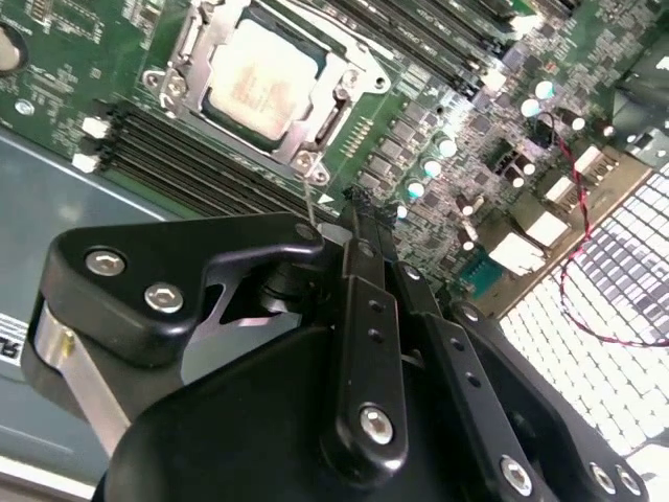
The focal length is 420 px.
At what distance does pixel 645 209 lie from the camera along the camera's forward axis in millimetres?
173

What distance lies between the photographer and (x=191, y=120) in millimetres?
205

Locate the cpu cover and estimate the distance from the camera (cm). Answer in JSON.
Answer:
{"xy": [337, 75], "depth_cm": 18.9}

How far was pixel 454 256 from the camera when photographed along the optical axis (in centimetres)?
24.3

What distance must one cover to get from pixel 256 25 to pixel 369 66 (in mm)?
53

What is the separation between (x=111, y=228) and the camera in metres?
0.079

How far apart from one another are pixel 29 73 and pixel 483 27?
0.702ft

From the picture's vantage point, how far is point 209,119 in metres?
0.202

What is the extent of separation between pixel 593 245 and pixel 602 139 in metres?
0.052

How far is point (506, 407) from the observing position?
97 mm

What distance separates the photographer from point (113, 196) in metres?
0.221

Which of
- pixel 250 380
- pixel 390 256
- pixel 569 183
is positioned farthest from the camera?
pixel 569 183

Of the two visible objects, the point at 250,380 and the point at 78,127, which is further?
the point at 78,127

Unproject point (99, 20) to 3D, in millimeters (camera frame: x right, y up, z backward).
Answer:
(-106, 104, -186)

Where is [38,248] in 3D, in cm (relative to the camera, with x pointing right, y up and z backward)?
(-12.3, 0.0, -17.1)

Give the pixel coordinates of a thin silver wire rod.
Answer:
[308, 194]

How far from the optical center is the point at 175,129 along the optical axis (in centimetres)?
20.9

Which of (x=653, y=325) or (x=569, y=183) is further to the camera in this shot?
(x=569, y=183)

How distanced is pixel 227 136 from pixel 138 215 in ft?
0.215
